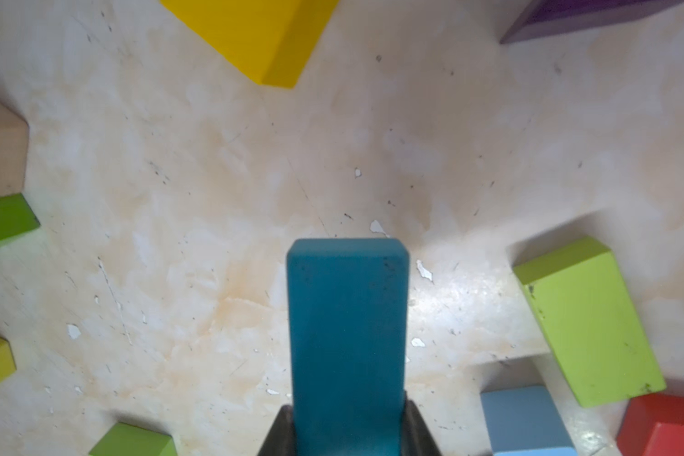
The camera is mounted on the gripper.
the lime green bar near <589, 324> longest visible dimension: 63 millimeters
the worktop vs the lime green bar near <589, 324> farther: The worktop
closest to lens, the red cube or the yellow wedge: The yellow wedge
